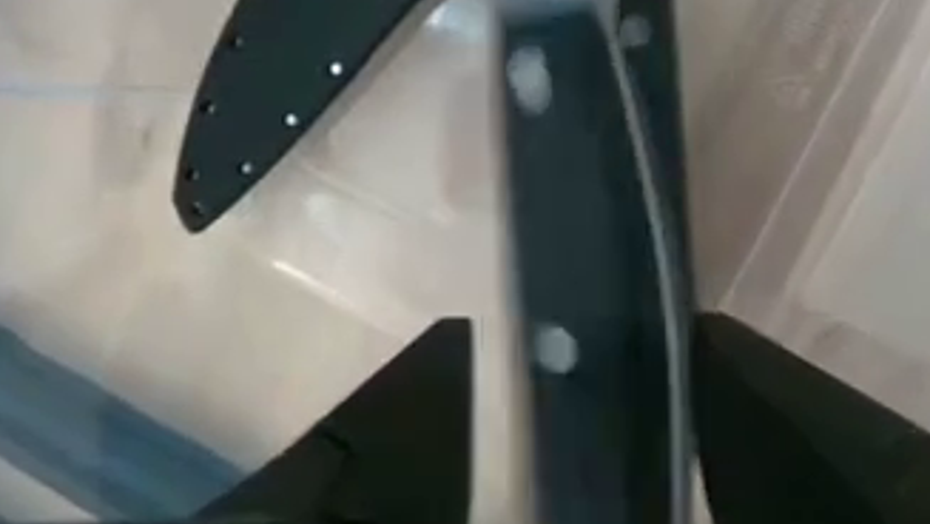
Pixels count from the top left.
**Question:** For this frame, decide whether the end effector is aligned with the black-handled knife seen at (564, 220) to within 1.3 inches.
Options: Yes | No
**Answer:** Yes

